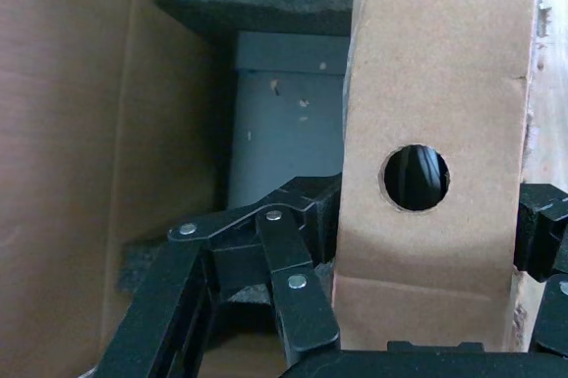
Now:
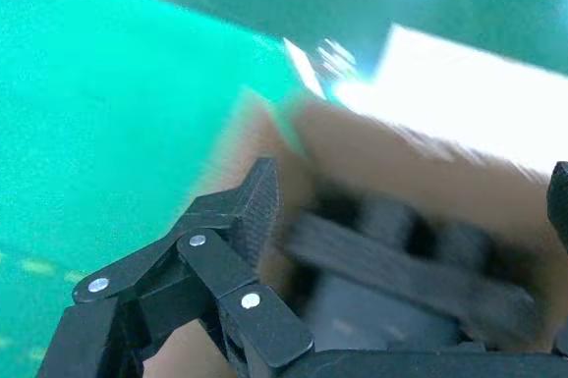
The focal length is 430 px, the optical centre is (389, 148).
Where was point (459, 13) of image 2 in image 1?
out of view
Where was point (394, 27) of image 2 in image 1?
out of view
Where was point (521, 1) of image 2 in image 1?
out of view
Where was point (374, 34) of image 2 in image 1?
out of view
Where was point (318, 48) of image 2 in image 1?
out of view
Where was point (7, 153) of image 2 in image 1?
out of view
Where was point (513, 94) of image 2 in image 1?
out of view
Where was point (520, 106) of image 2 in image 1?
out of view
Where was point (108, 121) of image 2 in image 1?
out of view
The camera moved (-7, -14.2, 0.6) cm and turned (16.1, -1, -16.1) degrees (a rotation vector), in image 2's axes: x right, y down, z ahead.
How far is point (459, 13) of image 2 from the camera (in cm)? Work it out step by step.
Match in image 1: out of view, so can't triangulate
Estimated depth ~ 54.9 cm
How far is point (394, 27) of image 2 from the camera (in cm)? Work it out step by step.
Match in image 1: out of view, so can't triangulate
Estimated depth ~ 54.7 cm
